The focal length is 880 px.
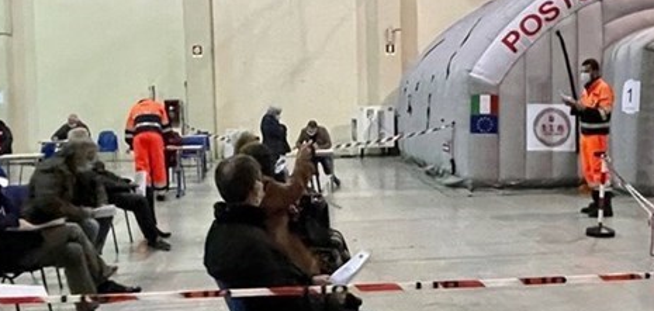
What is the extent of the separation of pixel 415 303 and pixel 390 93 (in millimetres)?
14143

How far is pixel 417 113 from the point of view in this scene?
51.2 feet

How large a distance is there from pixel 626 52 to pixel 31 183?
25.9 ft

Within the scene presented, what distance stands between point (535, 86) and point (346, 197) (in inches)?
114

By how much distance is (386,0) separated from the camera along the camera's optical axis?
19.1 m

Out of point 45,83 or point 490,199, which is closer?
point 490,199

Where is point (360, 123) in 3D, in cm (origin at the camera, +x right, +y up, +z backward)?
(72, 69, -1893)

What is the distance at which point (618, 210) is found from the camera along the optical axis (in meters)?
9.51

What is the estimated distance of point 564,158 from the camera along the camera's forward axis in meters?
11.7

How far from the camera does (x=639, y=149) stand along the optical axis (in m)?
10.6

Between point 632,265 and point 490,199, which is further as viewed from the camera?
point 490,199

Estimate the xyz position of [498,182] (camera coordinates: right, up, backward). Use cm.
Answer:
(227, -36, -1165)

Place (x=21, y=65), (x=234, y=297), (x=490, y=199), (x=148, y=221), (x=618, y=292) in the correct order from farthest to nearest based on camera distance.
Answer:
(x=21, y=65) → (x=490, y=199) → (x=148, y=221) → (x=618, y=292) → (x=234, y=297)

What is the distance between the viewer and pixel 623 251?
276 inches

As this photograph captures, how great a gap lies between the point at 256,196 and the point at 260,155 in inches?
62.1

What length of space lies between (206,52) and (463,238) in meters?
11.9

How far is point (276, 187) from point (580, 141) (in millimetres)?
7598

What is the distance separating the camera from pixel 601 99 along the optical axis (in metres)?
9.10

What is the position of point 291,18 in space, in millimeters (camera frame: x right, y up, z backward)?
(-769, 2967, -19307)

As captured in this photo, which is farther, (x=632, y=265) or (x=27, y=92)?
(x=27, y=92)

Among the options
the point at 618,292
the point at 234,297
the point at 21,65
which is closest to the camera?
the point at 234,297

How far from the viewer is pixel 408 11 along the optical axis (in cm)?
1955

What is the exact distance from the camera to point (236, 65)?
19.2 metres
